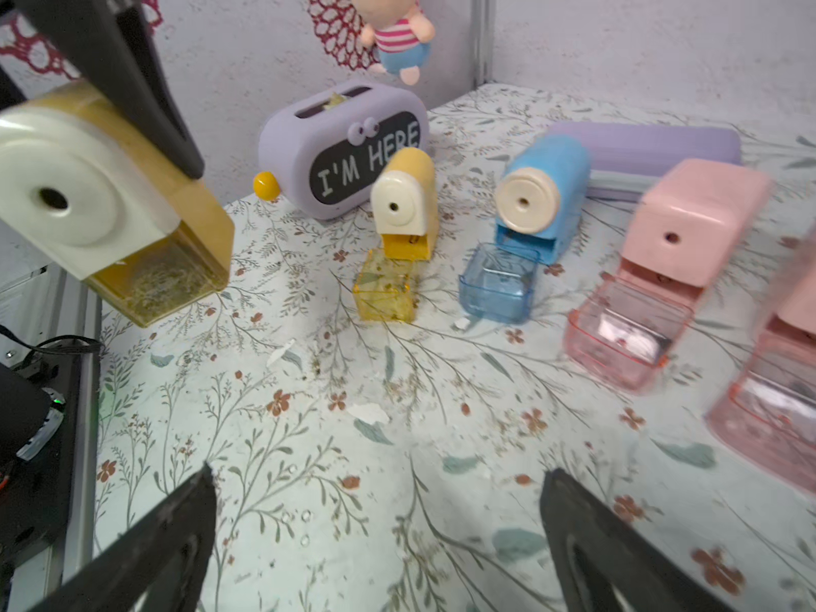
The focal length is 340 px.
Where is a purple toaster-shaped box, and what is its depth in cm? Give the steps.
Pixel: (346, 148)
Opposite edges: (281, 191), (401, 88)
Size in pixels = √((401 - 281)² + (191 - 88)²) = 158 px
Actual size ≈ 17.6 cm
Depth = focal length · actual size / size in pixels = 340 · 17.6 / 158 = 37.9 cm
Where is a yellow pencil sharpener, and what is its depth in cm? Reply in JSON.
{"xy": [70, 201], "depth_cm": 11.6}
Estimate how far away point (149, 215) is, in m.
0.127
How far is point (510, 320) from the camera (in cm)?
26.2
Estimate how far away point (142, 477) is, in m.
0.237
